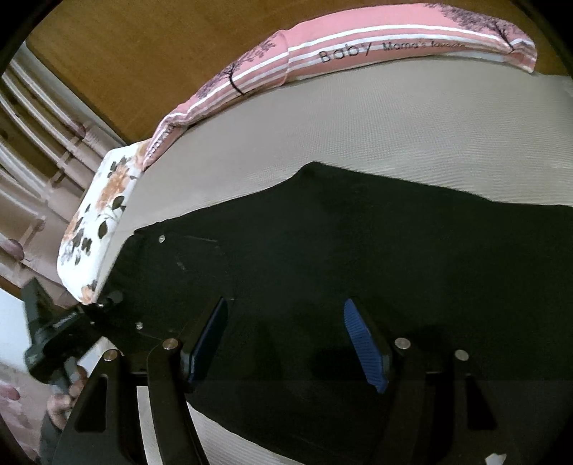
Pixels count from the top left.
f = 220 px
<question>Locate a white floral pillow and estimate the distance from the camera (centimetres).</question>
<answer>(97,222), 50.3 cm</answer>
<question>Locate the pale textured bed sheet and estimate the distance from the camera (centimetres).</question>
<answer>(358,132), 21.8 cm</answer>
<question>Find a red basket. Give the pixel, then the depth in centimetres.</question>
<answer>The camera can't see the red basket from here.</answer>
<question>Measure the straight-line distance from the point at (105,248) to the point at (351,238). Use centimetres.</question>
<answer>About 64.9 cm.</answer>
<question>How far back from the lens is the black pants at pixel (358,258)? Use centimetres.</question>
<answer>15.3 cm from the camera.</answer>
